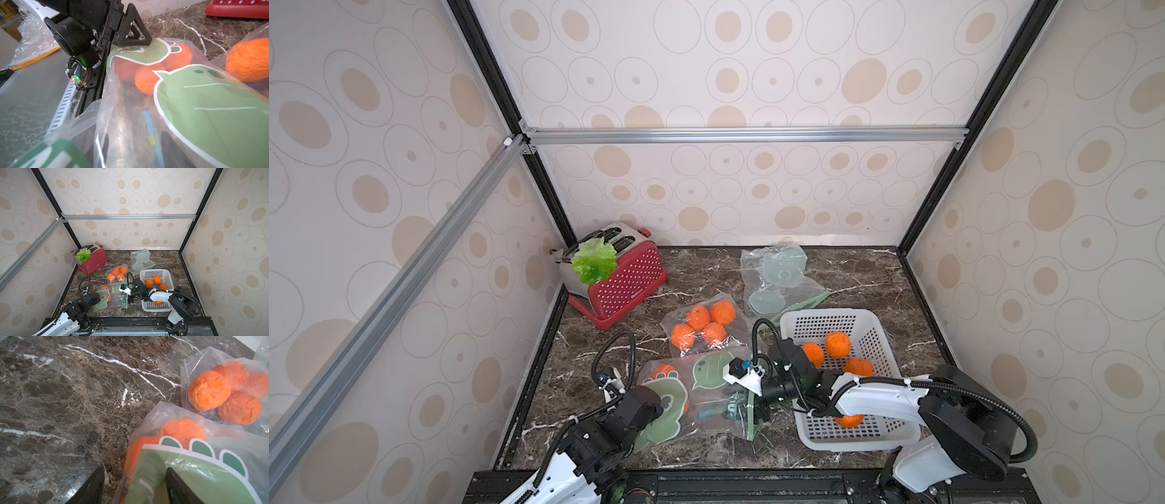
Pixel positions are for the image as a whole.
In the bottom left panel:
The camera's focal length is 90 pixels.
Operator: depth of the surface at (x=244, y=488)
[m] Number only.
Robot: 0.079
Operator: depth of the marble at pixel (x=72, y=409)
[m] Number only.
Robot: 0.159
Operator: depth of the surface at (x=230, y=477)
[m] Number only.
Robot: 0.081
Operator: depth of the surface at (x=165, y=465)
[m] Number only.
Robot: 0.087
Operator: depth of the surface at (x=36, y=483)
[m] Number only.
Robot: 0.124
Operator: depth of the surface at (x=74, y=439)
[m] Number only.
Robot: 0.148
